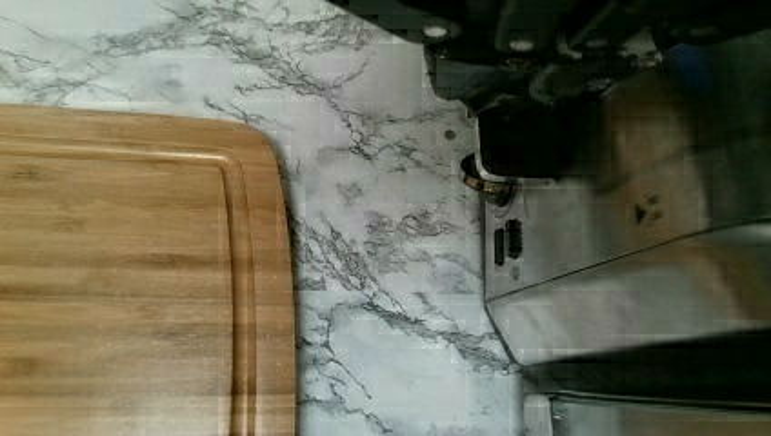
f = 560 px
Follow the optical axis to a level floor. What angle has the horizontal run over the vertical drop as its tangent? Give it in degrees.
18
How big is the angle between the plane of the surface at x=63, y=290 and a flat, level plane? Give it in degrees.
0
